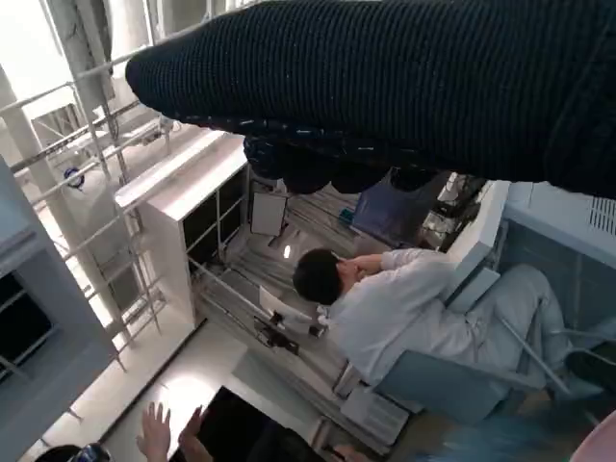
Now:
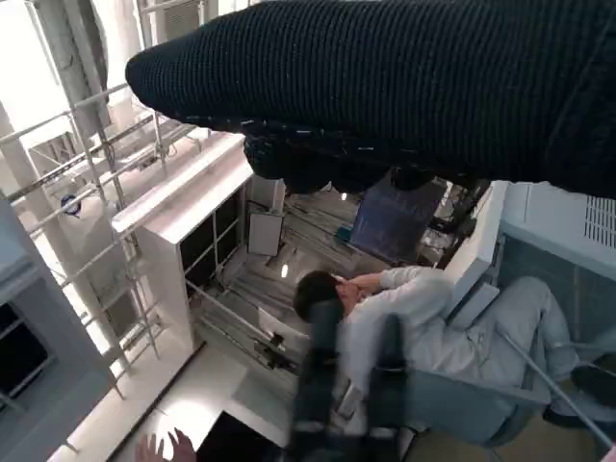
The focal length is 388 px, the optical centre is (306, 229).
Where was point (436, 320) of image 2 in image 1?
[435, 302]
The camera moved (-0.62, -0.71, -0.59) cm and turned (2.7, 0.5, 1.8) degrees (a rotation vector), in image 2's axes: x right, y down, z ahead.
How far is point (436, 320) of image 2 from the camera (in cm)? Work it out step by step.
Match in image 1: (435, 302)
Lens distortion: small
Corrected for the turn = (435, 302) rotated by (-2.7, -0.5, -1.8) degrees = (435, 317)
Parallax in y = 317 - 320 = -3 px, too small to triangulate
Depth by eye ≈ 95.8 cm
